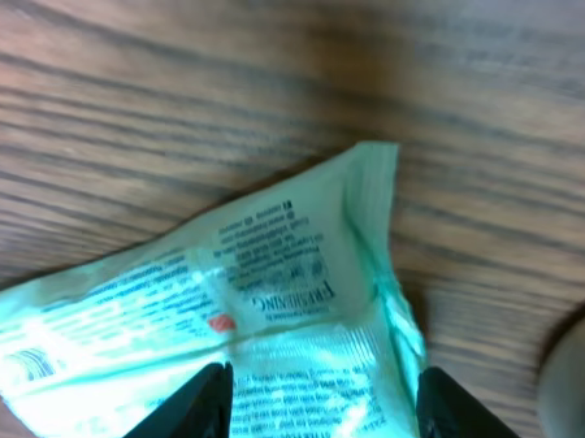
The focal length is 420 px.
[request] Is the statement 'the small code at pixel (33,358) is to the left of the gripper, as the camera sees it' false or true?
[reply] True
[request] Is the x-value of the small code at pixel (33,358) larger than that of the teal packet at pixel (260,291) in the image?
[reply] No
